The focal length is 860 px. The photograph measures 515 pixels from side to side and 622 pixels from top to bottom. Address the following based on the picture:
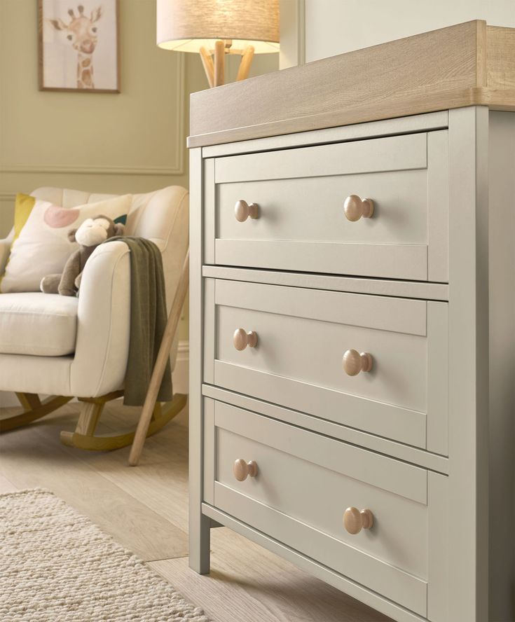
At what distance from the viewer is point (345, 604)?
64.2 inches

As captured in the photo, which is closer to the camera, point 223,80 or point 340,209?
point 340,209

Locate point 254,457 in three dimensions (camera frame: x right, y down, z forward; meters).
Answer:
(-0.01, 0.27, 1.58)

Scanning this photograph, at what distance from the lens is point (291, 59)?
93.5 inches

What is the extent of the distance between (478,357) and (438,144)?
0.29m

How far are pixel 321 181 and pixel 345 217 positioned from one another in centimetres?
8

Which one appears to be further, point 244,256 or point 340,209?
point 244,256

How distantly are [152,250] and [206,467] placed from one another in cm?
124

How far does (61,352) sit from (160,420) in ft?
1.80

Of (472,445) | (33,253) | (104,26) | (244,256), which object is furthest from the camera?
(104,26)

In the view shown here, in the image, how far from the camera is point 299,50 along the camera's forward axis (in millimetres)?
2334

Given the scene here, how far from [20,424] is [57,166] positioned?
1.16 m

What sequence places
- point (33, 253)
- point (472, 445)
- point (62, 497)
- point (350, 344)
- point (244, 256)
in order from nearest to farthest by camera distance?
point (472, 445) → point (350, 344) → point (244, 256) → point (62, 497) → point (33, 253)

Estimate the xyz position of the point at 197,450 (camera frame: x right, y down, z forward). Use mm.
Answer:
(-123, 284, 1756)

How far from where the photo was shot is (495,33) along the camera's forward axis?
109cm

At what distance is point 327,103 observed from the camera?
4.43 ft

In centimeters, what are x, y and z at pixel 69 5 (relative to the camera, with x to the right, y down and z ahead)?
(-80, -129, 364)

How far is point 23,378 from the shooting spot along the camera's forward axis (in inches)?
107

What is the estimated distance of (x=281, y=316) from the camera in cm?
148

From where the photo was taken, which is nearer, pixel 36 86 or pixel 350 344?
pixel 350 344

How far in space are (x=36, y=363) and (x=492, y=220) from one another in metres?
1.91

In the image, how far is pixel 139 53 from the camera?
3.77m

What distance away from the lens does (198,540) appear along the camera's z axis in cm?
177
